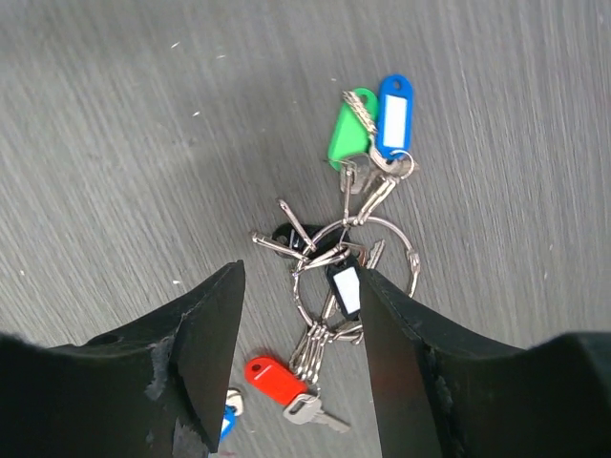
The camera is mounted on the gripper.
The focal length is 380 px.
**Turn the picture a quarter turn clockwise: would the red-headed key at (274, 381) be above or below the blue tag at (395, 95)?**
Above

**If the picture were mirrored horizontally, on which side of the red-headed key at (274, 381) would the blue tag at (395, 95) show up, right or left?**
Left

